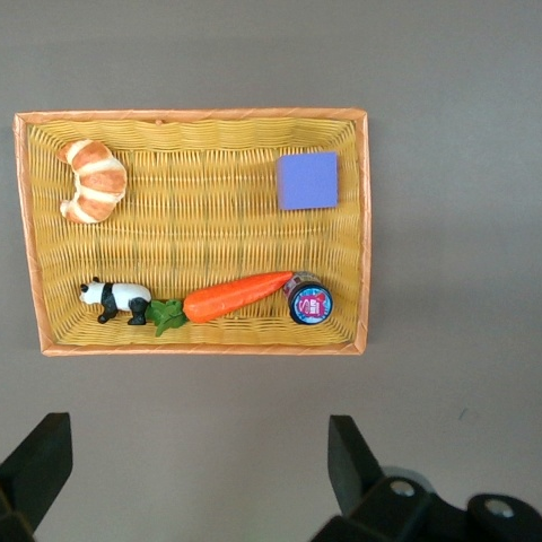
<question>I'd like to know the vertical offset, gripper frame, from my fingers' line to the yellow tray seen at <33, 260>. Answer in centimetres.</question>
<answer>up 5.0 centimetres</answer>
<question>So is the yellow tray seen at <33, 260> left of the fingers, or right of them?</question>
<answer>left</answer>
<question>what's the forward distance to the yellow tray seen at <33, 260> from the fingertips along the gripper's axis
Answer in centimetres.</question>
<answer>35.2 centimetres</answer>
